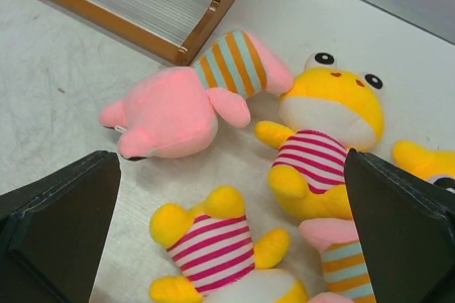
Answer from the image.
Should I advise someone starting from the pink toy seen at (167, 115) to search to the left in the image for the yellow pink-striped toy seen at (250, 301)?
no
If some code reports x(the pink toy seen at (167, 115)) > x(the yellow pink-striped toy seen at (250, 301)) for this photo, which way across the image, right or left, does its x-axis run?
left
